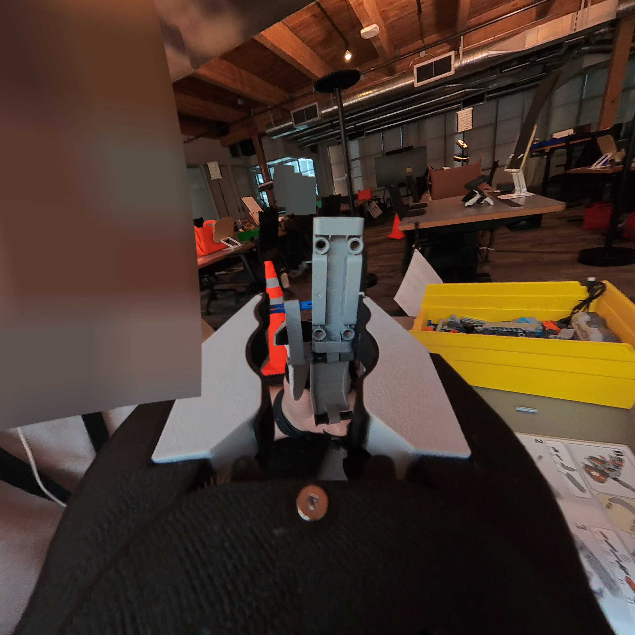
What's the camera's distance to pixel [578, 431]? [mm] It's about 327 millimetres away.
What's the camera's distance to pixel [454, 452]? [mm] It's about 62 millimetres away.
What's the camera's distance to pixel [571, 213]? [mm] It's about 4257 millimetres away.
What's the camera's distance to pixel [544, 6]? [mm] It's about 4361 millimetres away.
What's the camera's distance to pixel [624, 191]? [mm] It's about 2191 millimetres away.
